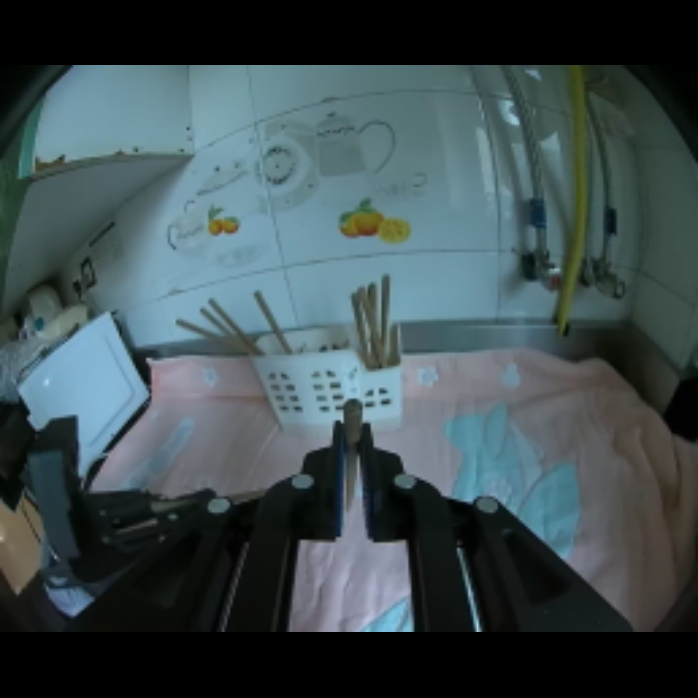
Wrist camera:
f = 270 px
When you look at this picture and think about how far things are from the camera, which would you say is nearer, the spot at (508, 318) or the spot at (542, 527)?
The spot at (542, 527).
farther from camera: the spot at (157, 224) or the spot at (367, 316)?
The spot at (157, 224).
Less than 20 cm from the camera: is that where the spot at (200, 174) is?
No.
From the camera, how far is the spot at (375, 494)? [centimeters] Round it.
8 cm.
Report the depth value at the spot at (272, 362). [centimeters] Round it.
33 cm.
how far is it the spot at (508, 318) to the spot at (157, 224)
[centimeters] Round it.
67 cm.
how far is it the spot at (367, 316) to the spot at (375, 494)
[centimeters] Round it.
18 cm.
